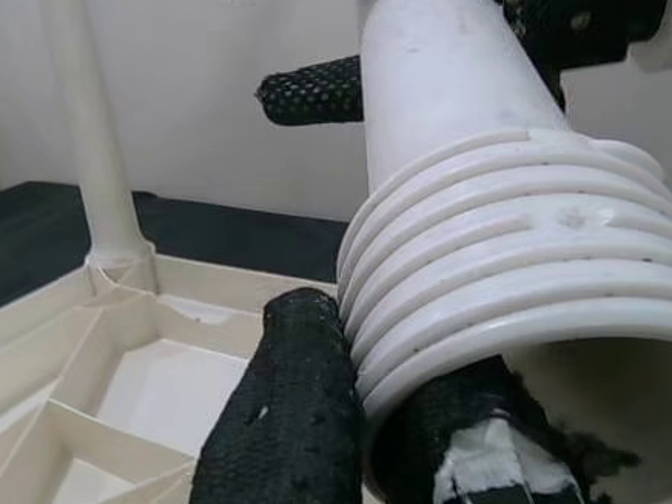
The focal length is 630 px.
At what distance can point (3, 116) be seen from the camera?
2.824 ft

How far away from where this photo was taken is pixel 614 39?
0.585ft

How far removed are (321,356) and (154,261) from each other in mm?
444

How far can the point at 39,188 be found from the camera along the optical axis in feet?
2.711

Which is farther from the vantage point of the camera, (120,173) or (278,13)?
(278,13)

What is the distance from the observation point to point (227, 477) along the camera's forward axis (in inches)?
2.33

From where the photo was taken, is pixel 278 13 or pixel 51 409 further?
pixel 278 13

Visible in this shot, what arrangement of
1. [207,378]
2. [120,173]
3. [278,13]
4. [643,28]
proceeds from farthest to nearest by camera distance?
[278,13] > [120,173] > [207,378] > [643,28]

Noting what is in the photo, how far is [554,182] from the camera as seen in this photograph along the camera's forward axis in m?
0.071

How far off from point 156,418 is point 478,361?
31.0 cm

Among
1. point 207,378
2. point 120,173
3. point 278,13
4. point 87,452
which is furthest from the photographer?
point 278,13

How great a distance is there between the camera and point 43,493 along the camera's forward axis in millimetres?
280

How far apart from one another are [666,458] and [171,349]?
1.185 feet

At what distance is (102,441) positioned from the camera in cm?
30.2

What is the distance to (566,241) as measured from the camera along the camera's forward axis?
0.212ft

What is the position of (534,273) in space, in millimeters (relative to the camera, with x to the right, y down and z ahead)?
(20, 2, 63)

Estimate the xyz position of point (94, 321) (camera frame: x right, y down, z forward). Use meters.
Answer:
(-0.156, 0.045, 0.394)

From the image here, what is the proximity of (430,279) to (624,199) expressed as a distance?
25 millimetres

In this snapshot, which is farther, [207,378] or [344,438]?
[207,378]

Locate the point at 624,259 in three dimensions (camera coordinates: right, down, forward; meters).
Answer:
(0.030, 0.001, 0.065)

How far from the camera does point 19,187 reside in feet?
2.777

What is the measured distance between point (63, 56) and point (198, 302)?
0.202 m
